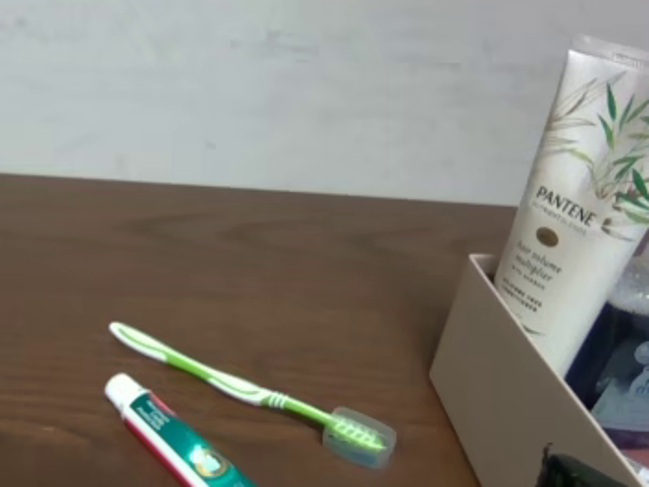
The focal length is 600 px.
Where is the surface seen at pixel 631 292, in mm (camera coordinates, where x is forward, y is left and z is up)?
(327, -153, -25)

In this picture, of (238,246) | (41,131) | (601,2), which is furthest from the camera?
(601,2)

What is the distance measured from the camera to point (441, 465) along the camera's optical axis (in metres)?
0.334

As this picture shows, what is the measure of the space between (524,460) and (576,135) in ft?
0.490

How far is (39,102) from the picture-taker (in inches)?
21.10

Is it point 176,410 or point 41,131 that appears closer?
point 176,410

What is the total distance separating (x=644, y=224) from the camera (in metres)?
0.283

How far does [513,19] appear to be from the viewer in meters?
0.585

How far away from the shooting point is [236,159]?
0.603 meters

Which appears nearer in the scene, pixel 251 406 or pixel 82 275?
pixel 251 406

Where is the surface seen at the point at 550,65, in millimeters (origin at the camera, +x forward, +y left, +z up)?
(615, -210, 168)

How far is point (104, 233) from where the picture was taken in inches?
19.38

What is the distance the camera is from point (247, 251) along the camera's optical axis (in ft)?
1.654

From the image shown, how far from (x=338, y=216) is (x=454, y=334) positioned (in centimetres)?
25.0

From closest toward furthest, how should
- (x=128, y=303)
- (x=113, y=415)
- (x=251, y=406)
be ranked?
1. (x=113, y=415)
2. (x=251, y=406)
3. (x=128, y=303)

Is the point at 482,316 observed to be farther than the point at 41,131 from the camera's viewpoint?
No

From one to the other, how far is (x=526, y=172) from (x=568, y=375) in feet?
1.175

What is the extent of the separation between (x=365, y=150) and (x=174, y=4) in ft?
0.757

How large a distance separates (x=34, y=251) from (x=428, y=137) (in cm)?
39.4

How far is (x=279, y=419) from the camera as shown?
34.0cm

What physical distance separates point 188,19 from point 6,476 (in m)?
0.407

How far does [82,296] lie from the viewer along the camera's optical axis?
1.345 feet

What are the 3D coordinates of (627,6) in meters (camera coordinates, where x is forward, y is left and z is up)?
(0.599, -0.270, 0.213)
